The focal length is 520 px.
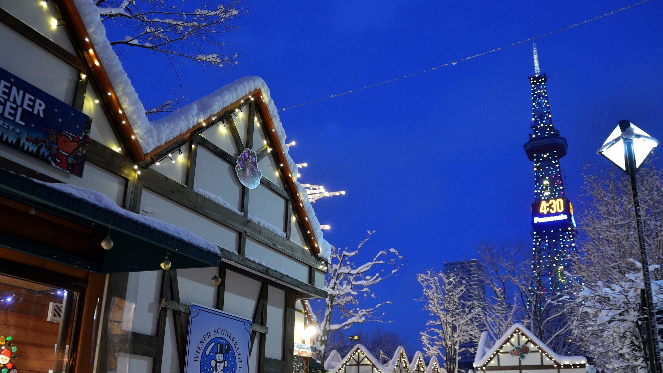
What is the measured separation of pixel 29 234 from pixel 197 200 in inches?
104

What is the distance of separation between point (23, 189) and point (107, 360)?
107 inches

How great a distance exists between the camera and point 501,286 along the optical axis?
36719 millimetres

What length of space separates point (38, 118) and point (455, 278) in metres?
34.8

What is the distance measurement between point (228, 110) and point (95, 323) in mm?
4223

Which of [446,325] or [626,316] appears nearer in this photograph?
[626,316]

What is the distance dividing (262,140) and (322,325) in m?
15.5

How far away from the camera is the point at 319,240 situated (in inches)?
450

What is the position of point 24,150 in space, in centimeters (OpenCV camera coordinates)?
(-329, -39, 556)

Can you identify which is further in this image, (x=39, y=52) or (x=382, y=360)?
(x=382, y=360)

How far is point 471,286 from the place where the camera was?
4059 centimetres

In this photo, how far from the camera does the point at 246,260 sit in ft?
29.1

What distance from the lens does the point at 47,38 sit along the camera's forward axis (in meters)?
6.07

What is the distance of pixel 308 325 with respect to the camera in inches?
798

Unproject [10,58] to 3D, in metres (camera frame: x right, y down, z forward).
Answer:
(-3.50, -1.40, 5.64)

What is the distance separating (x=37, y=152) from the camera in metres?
5.70

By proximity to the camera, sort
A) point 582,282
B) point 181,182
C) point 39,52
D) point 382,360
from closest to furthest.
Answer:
point 39,52 → point 181,182 → point 582,282 → point 382,360

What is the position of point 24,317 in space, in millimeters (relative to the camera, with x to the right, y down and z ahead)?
(-3621, 1540, 6105)

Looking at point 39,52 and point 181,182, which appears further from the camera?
point 181,182

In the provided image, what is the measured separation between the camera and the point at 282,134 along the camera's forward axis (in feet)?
35.2

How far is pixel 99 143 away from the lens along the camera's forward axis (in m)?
6.57

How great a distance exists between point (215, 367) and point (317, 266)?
3.67m

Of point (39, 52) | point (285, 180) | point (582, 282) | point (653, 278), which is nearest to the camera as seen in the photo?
point (39, 52)
